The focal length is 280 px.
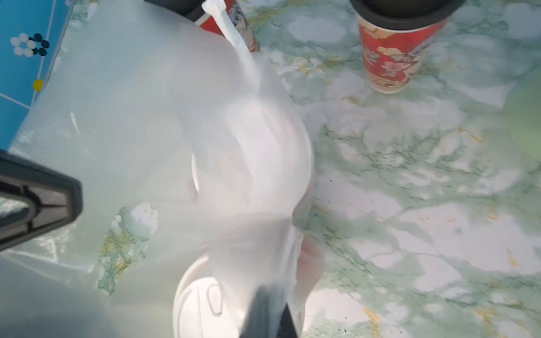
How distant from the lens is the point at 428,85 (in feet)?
1.11

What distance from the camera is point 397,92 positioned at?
34.7 centimetres

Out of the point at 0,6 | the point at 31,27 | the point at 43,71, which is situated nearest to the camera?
the point at 0,6

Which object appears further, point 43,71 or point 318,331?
point 43,71

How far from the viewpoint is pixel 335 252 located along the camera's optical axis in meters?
0.34

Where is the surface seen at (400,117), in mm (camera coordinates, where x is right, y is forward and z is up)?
(157, 342, 60)

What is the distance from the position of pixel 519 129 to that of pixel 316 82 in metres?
0.22

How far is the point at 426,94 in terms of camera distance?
337 millimetres

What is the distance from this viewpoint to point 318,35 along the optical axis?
38.3cm

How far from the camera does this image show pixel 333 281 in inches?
13.45

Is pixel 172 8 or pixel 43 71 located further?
pixel 43 71

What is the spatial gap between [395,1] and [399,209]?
0.22 meters

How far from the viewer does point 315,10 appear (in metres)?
0.39

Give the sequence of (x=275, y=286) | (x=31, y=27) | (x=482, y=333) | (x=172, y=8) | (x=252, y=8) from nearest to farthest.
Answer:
(x=275, y=286) < (x=172, y=8) < (x=482, y=333) < (x=252, y=8) < (x=31, y=27)

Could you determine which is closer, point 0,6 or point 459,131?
point 459,131

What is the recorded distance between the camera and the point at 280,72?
1.282ft

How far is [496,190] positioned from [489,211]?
0.02m

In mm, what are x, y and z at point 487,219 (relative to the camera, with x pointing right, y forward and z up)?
(228, 309, -48)

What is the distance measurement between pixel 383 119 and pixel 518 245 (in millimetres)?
178

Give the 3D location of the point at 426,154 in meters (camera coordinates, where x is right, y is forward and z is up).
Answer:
(0.179, 0.330, 0.017)

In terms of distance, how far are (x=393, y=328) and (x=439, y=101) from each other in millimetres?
245

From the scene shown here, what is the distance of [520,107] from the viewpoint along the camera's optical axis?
29.2cm

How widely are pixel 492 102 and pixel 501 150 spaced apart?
0.05 meters
